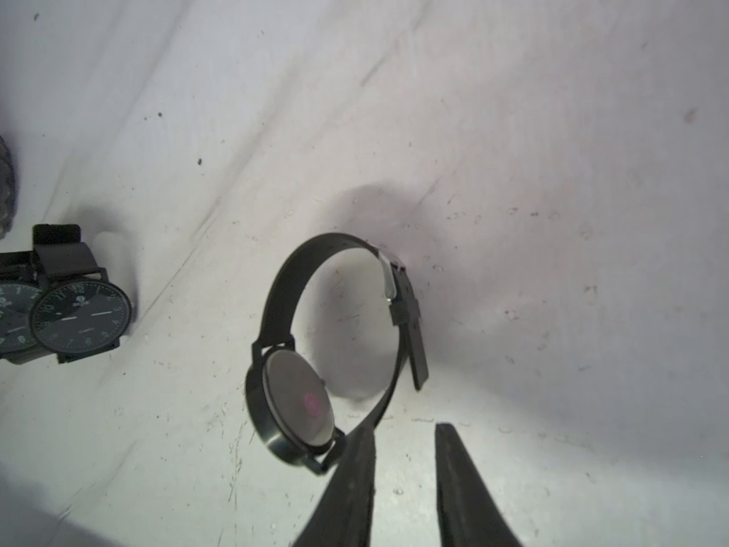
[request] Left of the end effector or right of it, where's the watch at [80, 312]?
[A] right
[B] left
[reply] B
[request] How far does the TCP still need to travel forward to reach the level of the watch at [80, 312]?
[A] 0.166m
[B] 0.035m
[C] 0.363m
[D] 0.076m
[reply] D
